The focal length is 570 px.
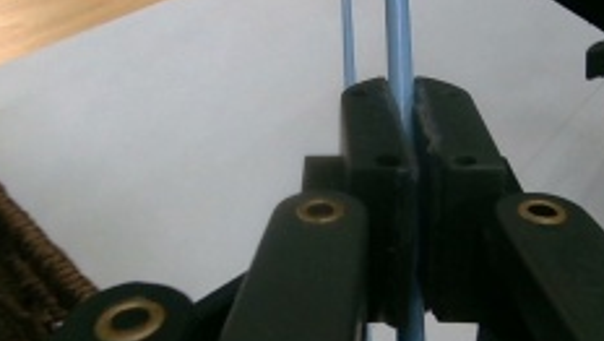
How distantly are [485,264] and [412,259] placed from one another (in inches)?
0.51

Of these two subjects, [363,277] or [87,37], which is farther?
[87,37]

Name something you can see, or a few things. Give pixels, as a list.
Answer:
- wire (399, 22)

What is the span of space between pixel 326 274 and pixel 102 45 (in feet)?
1.31

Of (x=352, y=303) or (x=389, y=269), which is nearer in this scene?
(x=352, y=303)

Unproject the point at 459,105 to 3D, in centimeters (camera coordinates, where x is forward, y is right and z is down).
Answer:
(10.6, 3.0, -1.2)

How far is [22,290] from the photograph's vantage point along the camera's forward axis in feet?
0.81

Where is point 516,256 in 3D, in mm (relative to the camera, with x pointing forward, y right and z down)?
(69, 27, 11)

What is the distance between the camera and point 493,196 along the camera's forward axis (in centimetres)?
8.4

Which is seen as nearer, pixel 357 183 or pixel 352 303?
pixel 352 303

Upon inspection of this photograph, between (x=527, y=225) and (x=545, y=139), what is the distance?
397 millimetres

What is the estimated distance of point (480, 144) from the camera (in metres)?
0.09

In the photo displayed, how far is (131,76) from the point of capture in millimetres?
410

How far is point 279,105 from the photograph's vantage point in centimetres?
41.5

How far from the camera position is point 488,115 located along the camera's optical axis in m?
0.44

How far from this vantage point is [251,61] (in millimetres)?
440

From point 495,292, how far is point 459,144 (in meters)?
0.03

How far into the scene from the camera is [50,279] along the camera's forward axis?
20.3 centimetres
